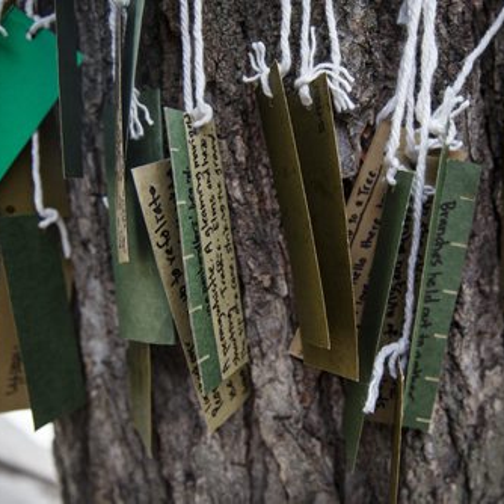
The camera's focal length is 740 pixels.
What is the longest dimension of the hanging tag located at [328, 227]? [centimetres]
13.4 centimetres.
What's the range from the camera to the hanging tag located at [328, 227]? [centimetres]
33.6 centimetres.
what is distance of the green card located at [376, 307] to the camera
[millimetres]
344 millimetres.
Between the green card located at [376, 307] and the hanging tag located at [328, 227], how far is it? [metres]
0.044 metres.
